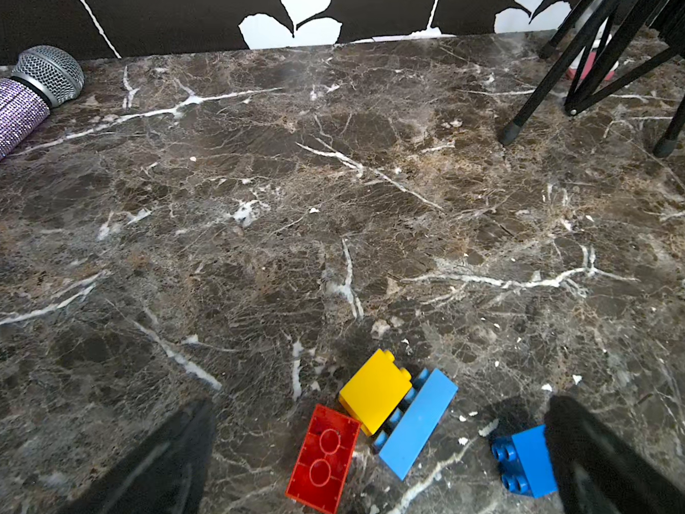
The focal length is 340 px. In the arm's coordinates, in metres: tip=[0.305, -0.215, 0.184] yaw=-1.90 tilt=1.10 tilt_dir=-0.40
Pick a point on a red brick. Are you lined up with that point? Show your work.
Red brick: pixel (322, 457)
Going straight down, the gripper lands at: (344, 449)
Offset right in the image ≈ -0.014 m
Offset up in the image ≈ -0.004 m
Image right, in the arm's axes = (cos(yaw), sin(yaw)) = (cos(-1.90), sin(-1.90)) = (-0.323, -0.946)
Image up, in the arm's axes = (-sin(yaw), cos(yaw)) = (0.946, -0.323)
Move = offset right × image right + offset up × image up = -0.014 × (-0.323, -0.946) + (-0.004) × (0.946, -0.323) = (0.001, 0.015) m
New position = tip + move = (0.305, -0.215) + (0.001, 0.015) = (0.306, -0.200) m
Distance to move = √(0.001² + 0.015²) = 0.015 m
Lined up (within 0.02 m)? 0.015 < 0.02, so yes
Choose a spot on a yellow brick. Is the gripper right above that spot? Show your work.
Yellow brick: pixel (375, 389)
Going straight down, the gripper lands at: (344, 449)
Offset right in the image ≈ 0.018 m
Offset up in the image ≈ 0.031 m
Image right, in the arm's axes = (cos(yaw), sin(yaw)) = (cos(-1.90), sin(-1.90)) = (-0.323, -0.946)
Image up, in the arm's axes = (-sin(yaw), cos(yaw)) = (0.946, -0.323)
Move = offset right × image right + offset up × image up = 0.018 × (-0.323, -0.946) + 0.031 × (0.946, -0.323) = (0.024, -0.027) m
New position = tip + move = (0.305, -0.215) + (0.024, -0.027) = (0.329, -0.242) m
Distance to move = √(0.024² + (-0.027)²) = 0.036 m
Lined up (within 0.02 m)? 0.036 ≥ 0.02, so no
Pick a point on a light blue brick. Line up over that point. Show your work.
Light blue brick: pixel (418, 417)
Going straight down, the gripper lands at: (344, 449)
Offset right in the image ≈ 0.045 m
Offset up in the image ≈ 0.016 m
Image right, in the arm's axes = (cos(yaw), sin(yaw)) = (cos(-1.90), sin(-1.90)) = (-0.323, -0.946)
Image up, in the arm's axes = (-sin(yaw), cos(yaw)) = (0.946, -0.323)
Move = offset right × image right + offset up × image up = 0.045 × (-0.323, -0.946) + 0.016 × (0.946, -0.323) = (0.001, -0.048) m
New position = tip + move = (0.305, -0.215) + (0.001, -0.048) = (0.306, -0.263) m
Distance to move = √(0.001² + (-0.048)²) = 0.048 m
Lined up before moving (within 0.02 m)? 0.048 ≥ 0.02, so no
